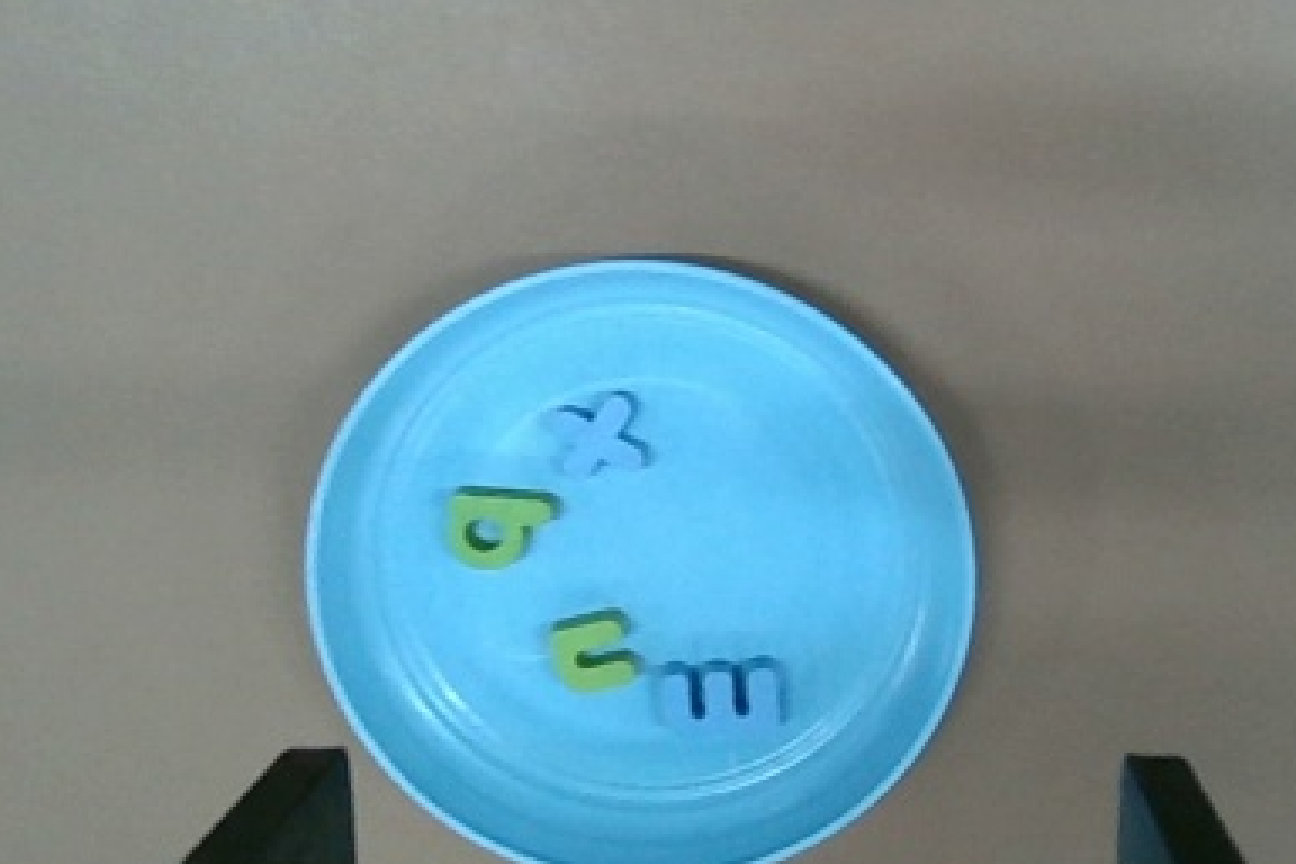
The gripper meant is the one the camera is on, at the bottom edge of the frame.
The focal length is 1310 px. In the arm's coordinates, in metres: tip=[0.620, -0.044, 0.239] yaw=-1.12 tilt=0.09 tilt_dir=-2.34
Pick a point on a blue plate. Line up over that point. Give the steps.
Blue plate: at (639, 565)
Going straight down, the gripper lands at: (760, 406)
Gap right in the picture ≈ -0.039 m
Gap up in the picture ≈ -0.051 m
Picture right, in the arm's axes = (cos(yaw), sin(yaw)) = (cos(-1.12), sin(-1.12)) = (0.436, -0.900)
Picture up, in the arm's axes = (-sin(yaw), cos(yaw)) = (0.900, 0.436)
Move = gap right * picture right + gap up * picture up = -0.039 * (0.436, -0.900) + (-0.051) * (0.900, 0.436) = (-0.063, 0.013) m
Goal = tip + move = (0.620, -0.044) + (-0.063, 0.013) = (0.557, -0.031) m
Length of the move = sqrt((-0.063)^2 + 0.013^2) = 0.064 m
Already lined up (within 0.02 m)? 0.064 >= 0.02, so no
